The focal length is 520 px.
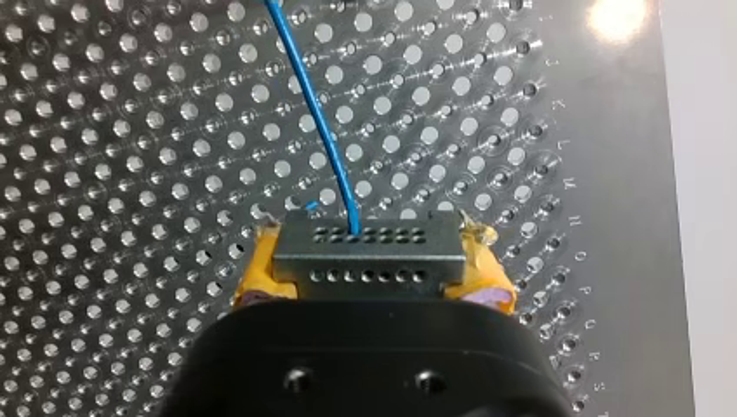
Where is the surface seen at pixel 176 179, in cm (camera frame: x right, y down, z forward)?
(-10.8, -2.4, 29.1)

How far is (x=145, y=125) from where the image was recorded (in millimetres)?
284

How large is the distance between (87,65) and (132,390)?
19.9cm

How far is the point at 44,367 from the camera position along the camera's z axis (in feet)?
1.105

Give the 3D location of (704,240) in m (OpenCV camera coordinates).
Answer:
(0.191, 0.010, 0.301)

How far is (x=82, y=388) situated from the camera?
0.340 metres

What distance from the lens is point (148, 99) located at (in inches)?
11.03

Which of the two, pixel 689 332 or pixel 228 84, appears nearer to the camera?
pixel 228 84

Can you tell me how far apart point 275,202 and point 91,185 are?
10.4 cm

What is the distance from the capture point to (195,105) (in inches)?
11.05

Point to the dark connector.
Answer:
(364, 249)

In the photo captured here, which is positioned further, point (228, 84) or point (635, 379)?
point (635, 379)

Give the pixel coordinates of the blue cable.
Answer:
(322,131)

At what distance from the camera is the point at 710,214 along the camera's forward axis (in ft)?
0.975

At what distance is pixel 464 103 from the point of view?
0.919 feet

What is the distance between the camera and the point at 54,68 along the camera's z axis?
11.02 inches

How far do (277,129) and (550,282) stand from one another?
7.07 inches

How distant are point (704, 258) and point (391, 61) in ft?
0.696
